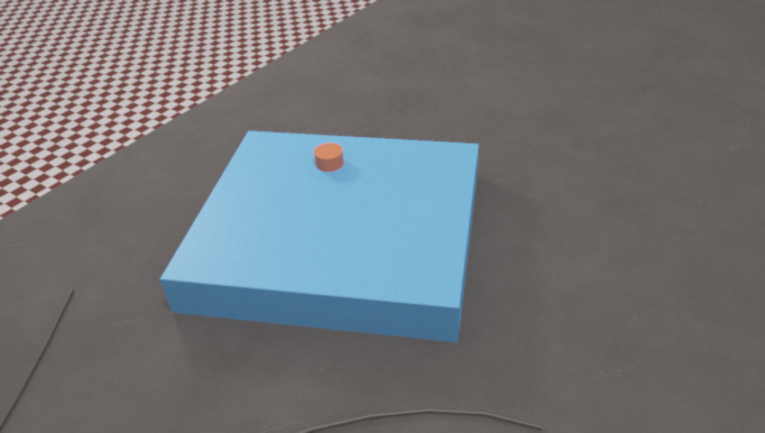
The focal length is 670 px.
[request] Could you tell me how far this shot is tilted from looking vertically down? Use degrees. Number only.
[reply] 50
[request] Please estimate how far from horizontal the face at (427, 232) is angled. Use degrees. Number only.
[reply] 0
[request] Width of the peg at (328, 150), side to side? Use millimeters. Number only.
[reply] 25
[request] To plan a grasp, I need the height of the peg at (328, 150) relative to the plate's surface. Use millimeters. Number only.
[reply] 13
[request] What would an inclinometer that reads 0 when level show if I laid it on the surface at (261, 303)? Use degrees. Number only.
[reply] 90
